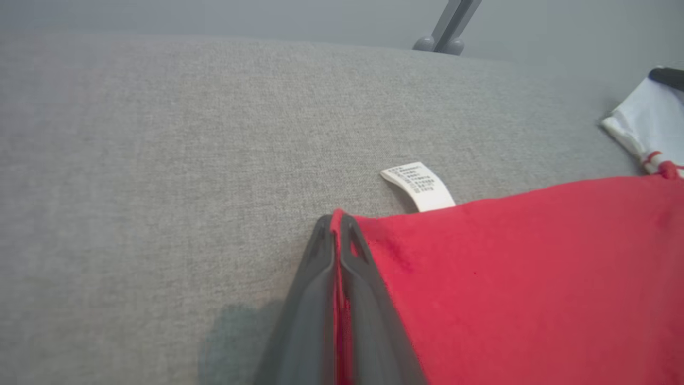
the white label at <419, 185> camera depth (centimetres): 12.6
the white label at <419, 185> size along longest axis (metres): 0.031
